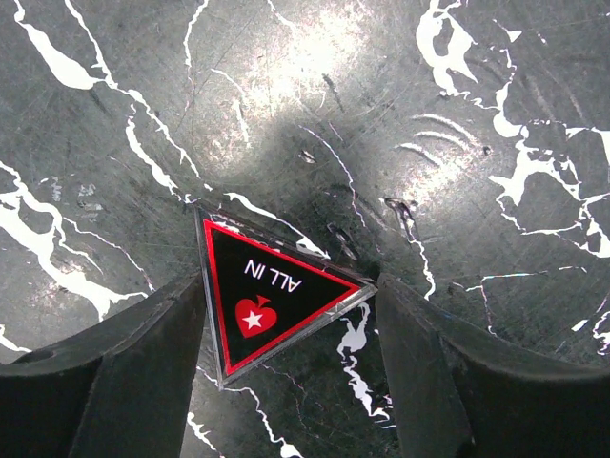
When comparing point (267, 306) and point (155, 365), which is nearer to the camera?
point (155, 365)

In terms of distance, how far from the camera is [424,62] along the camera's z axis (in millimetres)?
136

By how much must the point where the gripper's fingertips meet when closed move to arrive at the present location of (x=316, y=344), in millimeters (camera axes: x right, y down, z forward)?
(10, 25, 8)

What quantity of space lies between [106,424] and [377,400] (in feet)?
0.376

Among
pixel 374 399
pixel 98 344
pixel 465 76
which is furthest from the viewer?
pixel 374 399

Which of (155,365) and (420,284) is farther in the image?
(420,284)

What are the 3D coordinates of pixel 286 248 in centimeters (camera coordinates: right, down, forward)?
(-0.6, 0.7, 14.5)

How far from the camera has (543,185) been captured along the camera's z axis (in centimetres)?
14.6

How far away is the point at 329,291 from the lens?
145 millimetres

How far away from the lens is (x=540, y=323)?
15.7 cm

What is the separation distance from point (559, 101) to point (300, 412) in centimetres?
14.8

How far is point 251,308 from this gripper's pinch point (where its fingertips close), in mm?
17

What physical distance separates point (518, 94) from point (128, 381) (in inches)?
5.65

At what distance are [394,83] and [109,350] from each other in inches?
4.51

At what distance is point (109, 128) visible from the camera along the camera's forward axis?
138mm

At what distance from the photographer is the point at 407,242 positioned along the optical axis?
0.149 m

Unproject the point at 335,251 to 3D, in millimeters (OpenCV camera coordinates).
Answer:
(11, 8, 149)

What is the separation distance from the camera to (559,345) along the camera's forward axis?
160 millimetres

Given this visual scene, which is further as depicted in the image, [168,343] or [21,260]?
[21,260]

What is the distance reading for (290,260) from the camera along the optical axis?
0.143 meters

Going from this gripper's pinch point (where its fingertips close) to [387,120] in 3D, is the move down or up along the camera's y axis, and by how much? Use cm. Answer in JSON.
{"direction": "up", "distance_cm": 5.6}

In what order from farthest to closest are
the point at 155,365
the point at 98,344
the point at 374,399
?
1. the point at 374,399
2. the point at 155,365
3. the point at 98,344

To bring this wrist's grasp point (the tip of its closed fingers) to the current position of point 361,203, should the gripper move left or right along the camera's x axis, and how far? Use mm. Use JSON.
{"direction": "right", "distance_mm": 25}

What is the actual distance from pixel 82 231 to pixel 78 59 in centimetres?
5.8

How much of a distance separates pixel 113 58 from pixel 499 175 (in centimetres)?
13.6

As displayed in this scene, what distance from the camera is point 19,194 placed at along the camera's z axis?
0.465 feet

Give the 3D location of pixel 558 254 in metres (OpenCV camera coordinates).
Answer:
(0.093, 0.009, 0.151)
